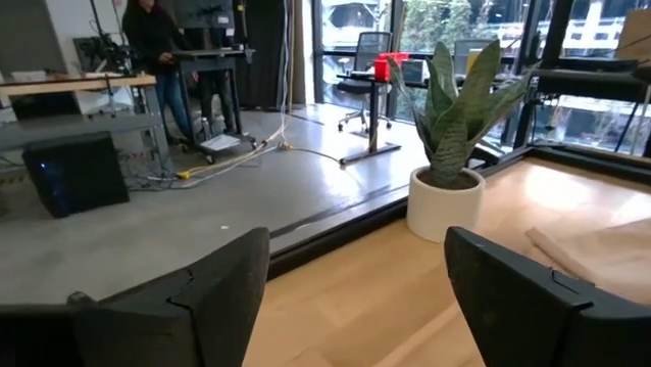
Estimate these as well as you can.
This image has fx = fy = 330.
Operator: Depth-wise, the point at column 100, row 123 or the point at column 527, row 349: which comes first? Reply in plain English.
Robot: It looks like the point at column 527, row 349 is nearer.
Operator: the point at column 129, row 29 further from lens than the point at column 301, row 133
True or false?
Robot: false
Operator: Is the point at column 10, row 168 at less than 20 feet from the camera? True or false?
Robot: true
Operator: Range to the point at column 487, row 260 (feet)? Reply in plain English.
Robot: Roughly 0.3 feet.
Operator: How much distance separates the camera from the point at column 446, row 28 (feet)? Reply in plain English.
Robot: That's 11.3 feet.
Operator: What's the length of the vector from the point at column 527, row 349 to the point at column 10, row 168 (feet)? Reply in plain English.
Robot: Straight line: 12.2 feet.
